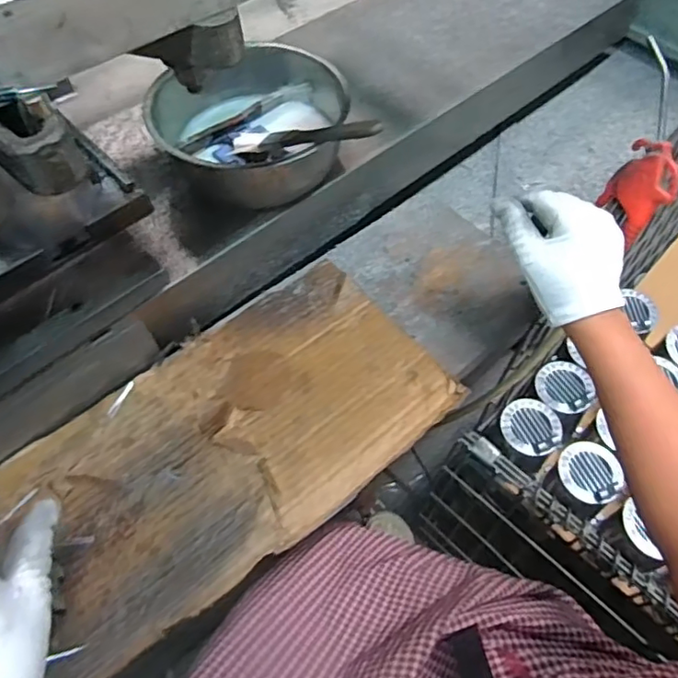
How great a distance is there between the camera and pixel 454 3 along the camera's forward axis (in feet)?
2.477

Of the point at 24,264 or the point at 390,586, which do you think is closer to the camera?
the point at 24,264

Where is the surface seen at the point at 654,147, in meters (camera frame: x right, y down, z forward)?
(0.273, -0.166, 0.467)

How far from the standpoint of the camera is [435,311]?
56.6cm

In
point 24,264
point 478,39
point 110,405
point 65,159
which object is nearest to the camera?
point 65,159

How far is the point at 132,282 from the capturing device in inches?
19.46

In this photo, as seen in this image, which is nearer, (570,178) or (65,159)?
(65,159)

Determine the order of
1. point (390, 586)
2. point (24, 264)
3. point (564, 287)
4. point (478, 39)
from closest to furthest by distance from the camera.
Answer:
point (564, 287)
point (24, 264)
point (390, 586)
point (478, 39)

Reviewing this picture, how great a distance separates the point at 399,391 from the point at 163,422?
0.682 ft

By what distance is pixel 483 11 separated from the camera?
2.456 feet

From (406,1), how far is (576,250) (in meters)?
0.520

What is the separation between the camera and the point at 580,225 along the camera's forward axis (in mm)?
442

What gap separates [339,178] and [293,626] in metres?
0.446

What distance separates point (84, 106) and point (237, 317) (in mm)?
550

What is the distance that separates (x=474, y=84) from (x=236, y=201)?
1.076 feet

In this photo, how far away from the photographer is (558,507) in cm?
74.4

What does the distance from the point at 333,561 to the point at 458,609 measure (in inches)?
6.28

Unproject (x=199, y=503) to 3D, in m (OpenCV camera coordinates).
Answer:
(-0.110, 0.132, 0.476)

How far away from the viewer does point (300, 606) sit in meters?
0.556

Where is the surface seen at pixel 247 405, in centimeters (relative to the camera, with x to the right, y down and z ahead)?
(-8.0, 5.8, 51.9)

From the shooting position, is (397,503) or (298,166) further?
(397,503)

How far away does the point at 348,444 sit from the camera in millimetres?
489

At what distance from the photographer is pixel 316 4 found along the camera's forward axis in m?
0.990
